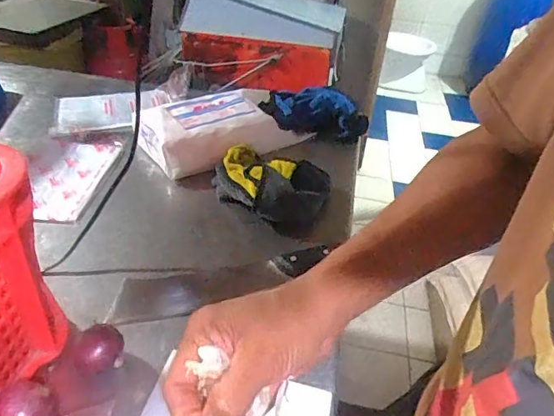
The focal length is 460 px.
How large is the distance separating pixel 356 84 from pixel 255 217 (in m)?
1.397

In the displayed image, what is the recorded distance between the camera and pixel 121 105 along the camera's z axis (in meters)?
0.840

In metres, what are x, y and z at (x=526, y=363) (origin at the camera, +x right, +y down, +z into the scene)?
(0.133, 0.082, 0.252)

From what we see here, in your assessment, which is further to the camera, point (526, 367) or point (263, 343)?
point (263, 343)

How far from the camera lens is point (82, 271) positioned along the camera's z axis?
52.4 cm

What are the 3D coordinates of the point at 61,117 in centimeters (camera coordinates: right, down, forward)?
(-37.1, -15.6, 78.6)

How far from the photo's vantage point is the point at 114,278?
0.516 metres

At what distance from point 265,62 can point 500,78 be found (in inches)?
46.46

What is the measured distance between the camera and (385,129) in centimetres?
264.2

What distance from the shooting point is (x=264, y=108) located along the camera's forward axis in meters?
0.764

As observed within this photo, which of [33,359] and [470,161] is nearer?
[470,161]

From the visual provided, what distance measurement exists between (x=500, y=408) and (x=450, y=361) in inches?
2.79

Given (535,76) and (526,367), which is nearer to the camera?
(526,367)

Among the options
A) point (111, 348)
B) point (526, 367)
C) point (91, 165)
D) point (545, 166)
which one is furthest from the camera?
point (91, 165)

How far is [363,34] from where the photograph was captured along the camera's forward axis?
1.706 m

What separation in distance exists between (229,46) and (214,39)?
5.1cm

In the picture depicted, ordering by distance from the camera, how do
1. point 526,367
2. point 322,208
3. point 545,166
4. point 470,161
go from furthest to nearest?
point 322,208 → point 470,161 → point 545,166 → point 526,367

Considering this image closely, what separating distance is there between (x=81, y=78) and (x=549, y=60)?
34.19 inches

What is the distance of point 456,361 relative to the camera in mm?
328

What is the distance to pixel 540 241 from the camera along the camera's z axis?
0.282 metres

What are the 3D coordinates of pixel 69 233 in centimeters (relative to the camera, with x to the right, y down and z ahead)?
(-25.6, 3.0, 57.1)

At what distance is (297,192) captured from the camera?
0.601 metres

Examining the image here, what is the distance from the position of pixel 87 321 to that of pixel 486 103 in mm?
420
